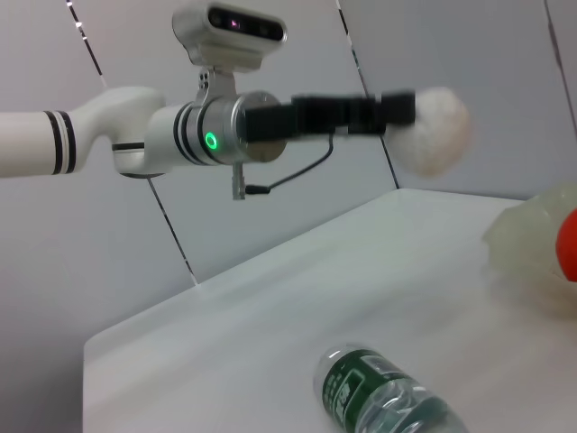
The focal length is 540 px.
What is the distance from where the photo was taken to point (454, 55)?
736 mm

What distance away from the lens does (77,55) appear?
2.613ft

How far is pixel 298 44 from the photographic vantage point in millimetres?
915

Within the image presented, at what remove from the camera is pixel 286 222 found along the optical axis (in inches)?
37.29

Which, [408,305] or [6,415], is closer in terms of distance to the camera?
[408,305]

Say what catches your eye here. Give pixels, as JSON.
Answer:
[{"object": "paper ball", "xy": [435, 132]}]

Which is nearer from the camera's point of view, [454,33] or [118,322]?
[454,33]

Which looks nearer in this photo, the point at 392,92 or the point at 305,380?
the point at 305,380

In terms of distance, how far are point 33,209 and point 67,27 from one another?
0.266m

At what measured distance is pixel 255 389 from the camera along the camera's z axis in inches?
20.46

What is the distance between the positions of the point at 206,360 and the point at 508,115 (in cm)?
47.7

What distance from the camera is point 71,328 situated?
842mm

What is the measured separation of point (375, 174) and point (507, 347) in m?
0.585

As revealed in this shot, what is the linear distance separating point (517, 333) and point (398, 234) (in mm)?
336

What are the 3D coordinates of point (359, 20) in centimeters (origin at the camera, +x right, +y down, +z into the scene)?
(10.6, -32.3, 89.9)

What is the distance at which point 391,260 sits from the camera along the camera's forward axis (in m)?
0.698

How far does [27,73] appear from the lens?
2.549 ft

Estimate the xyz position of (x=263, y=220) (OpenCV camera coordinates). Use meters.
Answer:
(-0.053, 0.005, 0.933)
